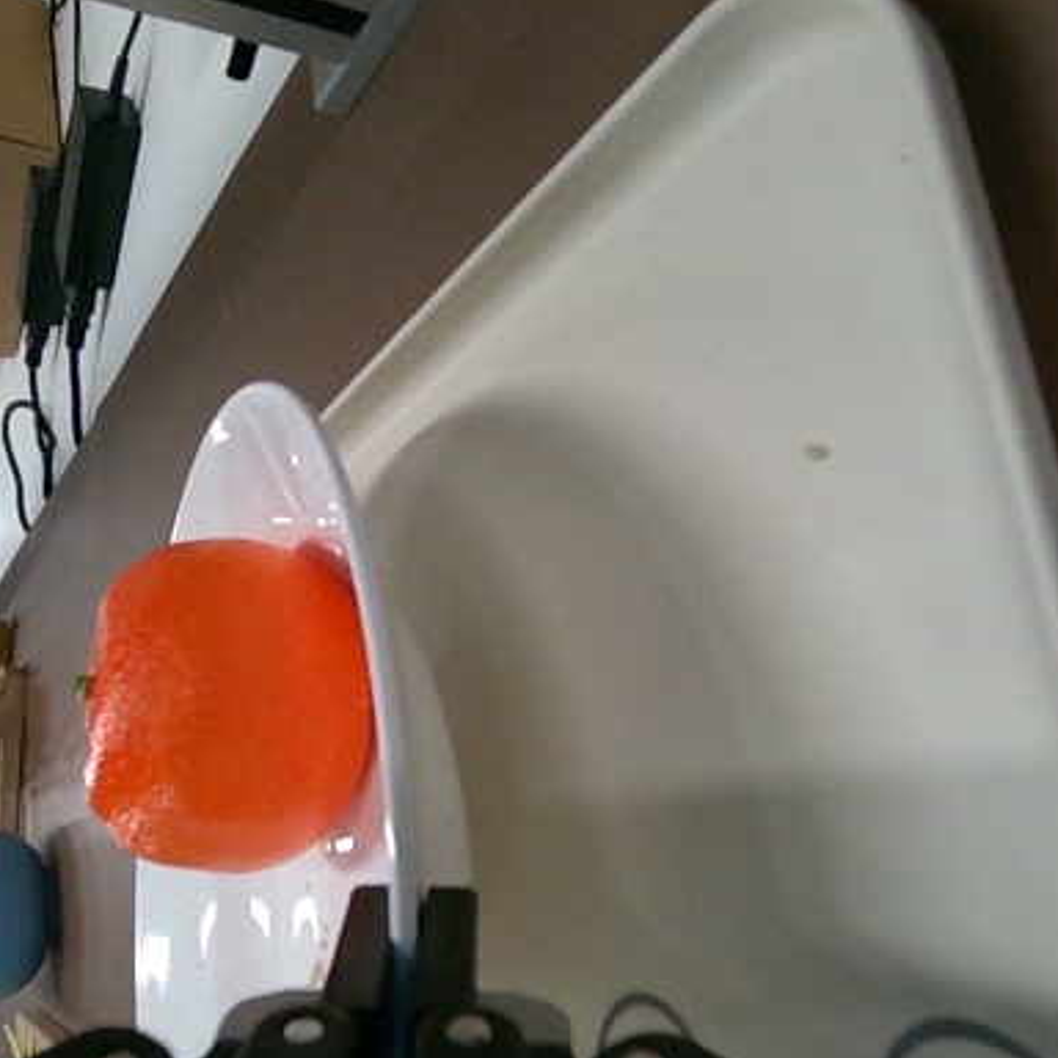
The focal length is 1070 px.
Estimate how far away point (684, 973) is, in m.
0.187
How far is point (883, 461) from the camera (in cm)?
15.3
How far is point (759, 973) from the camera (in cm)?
17.2
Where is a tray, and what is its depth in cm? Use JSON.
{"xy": [706, 467], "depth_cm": 18.4}
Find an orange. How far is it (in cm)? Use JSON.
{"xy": [227, 706], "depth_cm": 20.7}
